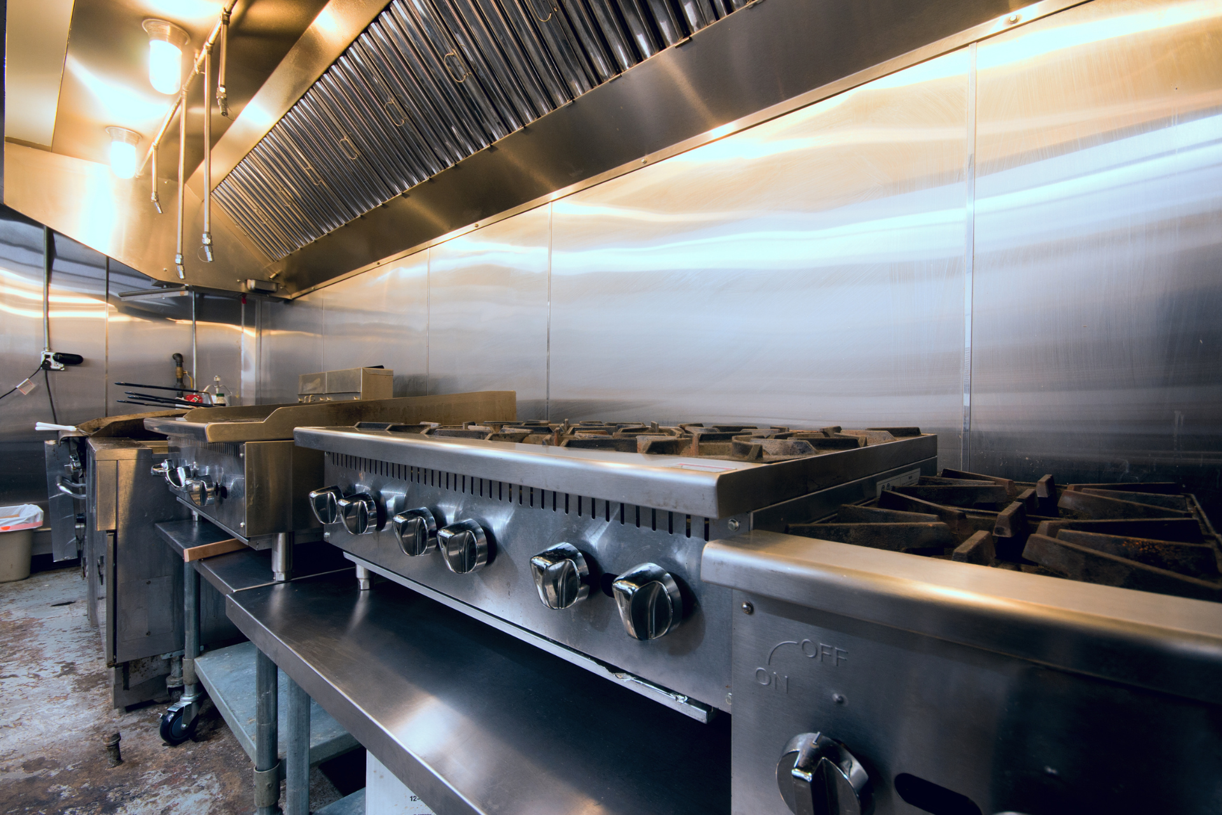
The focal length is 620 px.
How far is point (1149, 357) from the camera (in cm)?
105.9
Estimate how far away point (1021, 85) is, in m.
1.154
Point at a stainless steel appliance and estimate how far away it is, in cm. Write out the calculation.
Position in the image: (588, 524)
Endpoints: (319, 514), (930, 470)
Size in the image = √((930 − 319)² + (514 − 470)²) = 613 px
Real size ≈ 80.0 cm
Depth = focal length × real size ÷ size in the image = 620 × 80.0 ÷ 613 = 80.9 cm
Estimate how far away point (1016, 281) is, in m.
1.173
